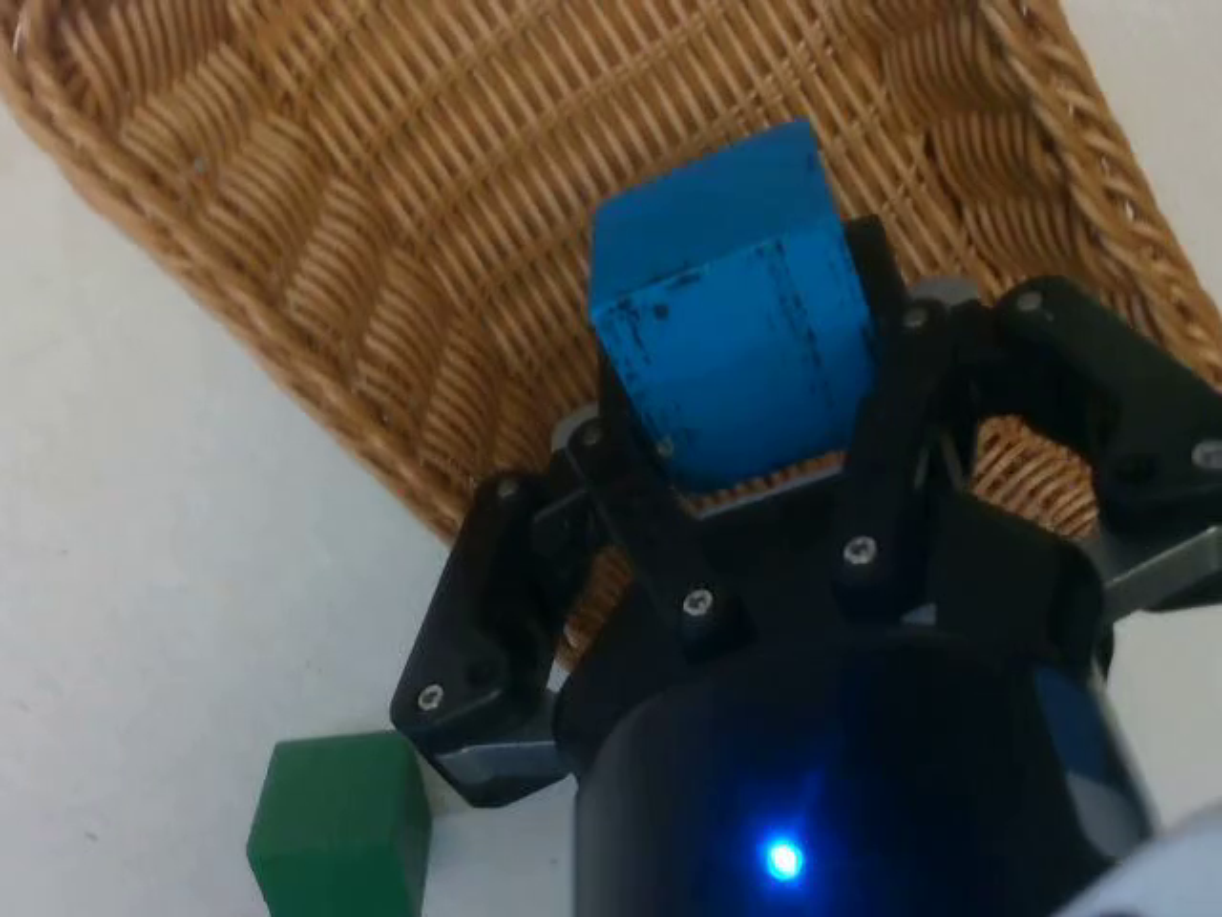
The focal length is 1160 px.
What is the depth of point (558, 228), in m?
0.311
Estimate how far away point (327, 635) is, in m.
0.401
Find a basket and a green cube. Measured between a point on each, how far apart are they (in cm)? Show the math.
Basket: pixel (371, 180), depth: about 30.4 cm
Green cube: pixel (337, 849), depth: about 38.6 cm
Offset in the image plane: about 20.2 cm
Depth offset = 38.6 - 30.4 = 8.2 cm
Distance = sqrt(offset in the image plane^2 + depth offset^2) = sqrt(20.2^2 + 8.2^2) = 21.8 cm
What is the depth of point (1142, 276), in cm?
27.8
